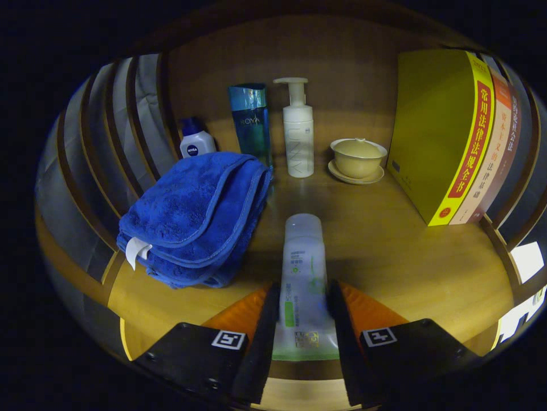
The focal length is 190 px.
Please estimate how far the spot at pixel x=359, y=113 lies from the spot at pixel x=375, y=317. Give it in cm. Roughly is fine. approx. 30cm
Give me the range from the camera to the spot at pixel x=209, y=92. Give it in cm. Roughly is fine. approx. 24cm
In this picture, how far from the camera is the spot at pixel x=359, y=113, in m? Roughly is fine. approx. 0.24m
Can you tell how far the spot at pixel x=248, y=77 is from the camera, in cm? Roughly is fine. approx. 22cm
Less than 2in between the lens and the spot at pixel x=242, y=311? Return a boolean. false
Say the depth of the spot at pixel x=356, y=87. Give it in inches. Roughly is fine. approx. 8in
